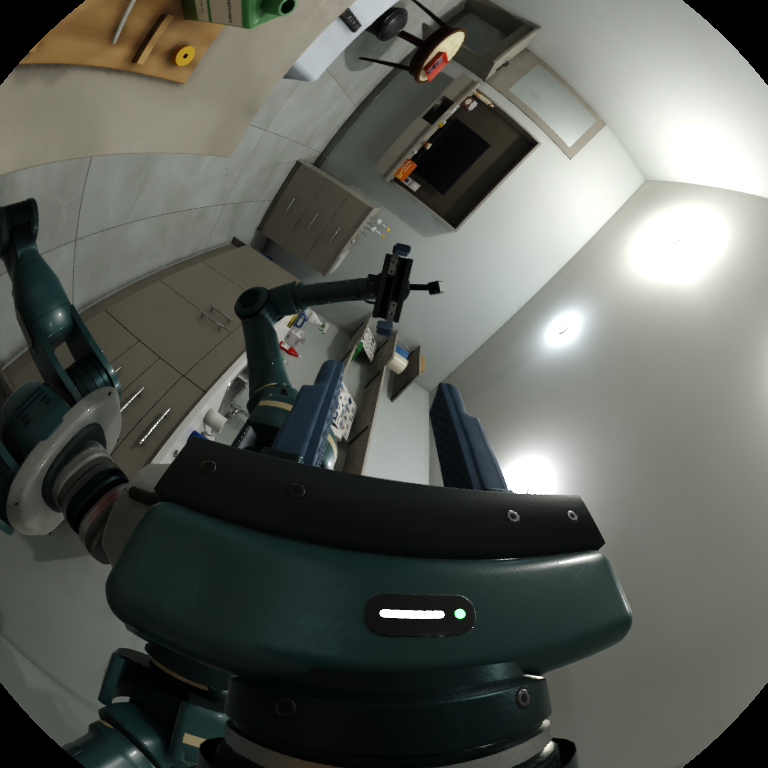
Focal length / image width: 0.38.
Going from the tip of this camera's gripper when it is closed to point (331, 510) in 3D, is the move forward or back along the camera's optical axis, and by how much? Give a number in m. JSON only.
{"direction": "back", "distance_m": 0.098}

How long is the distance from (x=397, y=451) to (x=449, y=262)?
1.961 meters

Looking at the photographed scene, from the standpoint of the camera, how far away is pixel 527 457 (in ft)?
5.924

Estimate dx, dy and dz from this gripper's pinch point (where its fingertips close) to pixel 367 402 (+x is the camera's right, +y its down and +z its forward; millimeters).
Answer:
(-148, 161, 2423)

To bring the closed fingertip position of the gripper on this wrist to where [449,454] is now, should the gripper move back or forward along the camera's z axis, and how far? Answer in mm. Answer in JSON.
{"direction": "back", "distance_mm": 41}

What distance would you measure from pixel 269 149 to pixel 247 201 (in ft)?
1.582

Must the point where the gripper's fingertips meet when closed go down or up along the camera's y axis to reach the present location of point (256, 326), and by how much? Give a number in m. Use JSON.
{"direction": "up", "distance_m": 0.117}

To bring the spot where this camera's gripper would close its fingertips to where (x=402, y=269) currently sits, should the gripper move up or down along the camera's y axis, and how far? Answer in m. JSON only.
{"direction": "up", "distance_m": 0.195}

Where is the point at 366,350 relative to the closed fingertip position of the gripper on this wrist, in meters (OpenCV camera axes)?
(-0.185, -0.353, 2.894)

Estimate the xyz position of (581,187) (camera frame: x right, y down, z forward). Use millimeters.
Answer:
(2051, -2041, 2067)

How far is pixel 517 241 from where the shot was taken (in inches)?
100.74

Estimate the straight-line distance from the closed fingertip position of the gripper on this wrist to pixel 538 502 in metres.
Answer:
0.099

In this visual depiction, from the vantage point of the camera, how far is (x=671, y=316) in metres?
1.198

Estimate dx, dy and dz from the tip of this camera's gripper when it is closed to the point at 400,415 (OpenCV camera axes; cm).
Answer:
(16.9, 32.6, 288.4)

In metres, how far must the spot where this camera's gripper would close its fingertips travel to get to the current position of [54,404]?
0.486

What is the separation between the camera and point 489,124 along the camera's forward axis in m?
1.888

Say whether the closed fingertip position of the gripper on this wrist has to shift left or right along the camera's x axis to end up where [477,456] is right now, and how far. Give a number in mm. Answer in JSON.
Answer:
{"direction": "right", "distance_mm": 31}

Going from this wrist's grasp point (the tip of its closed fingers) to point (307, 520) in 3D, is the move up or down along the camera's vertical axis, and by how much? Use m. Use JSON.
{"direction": "down", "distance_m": 0.024}

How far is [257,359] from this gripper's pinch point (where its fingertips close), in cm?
42.9

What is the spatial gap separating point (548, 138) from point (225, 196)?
9.752 feet
